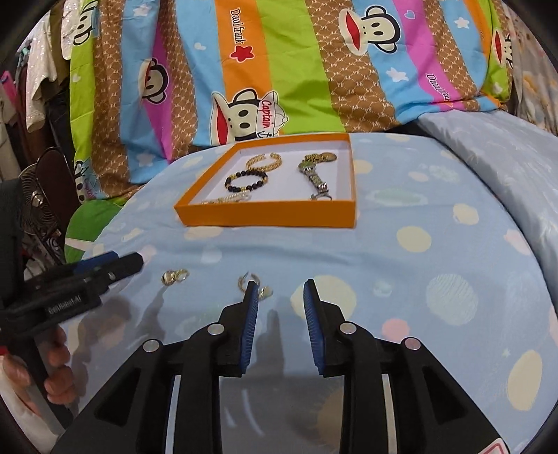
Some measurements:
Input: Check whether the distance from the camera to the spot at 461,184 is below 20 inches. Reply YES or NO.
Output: YES
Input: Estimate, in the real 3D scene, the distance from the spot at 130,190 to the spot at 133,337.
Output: About 23.4 inches
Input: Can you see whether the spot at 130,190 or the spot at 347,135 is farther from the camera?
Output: The spot at 130,190
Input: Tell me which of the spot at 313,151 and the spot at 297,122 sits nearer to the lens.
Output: The spot at 313,151
